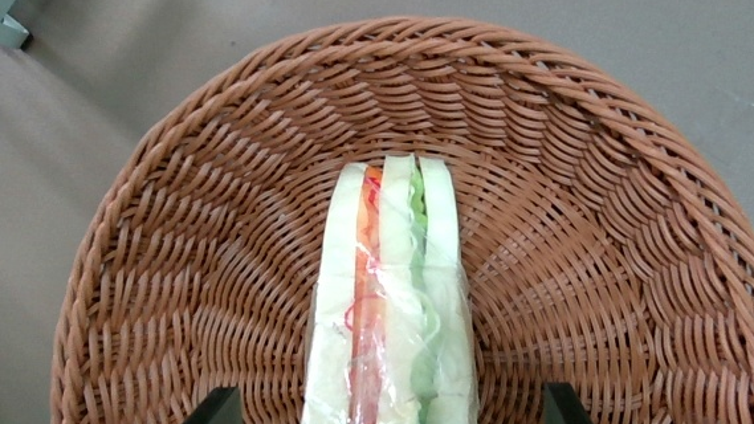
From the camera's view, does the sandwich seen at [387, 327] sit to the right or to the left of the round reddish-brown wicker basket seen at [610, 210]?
left
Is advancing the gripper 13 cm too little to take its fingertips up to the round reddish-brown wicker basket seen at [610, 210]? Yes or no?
no
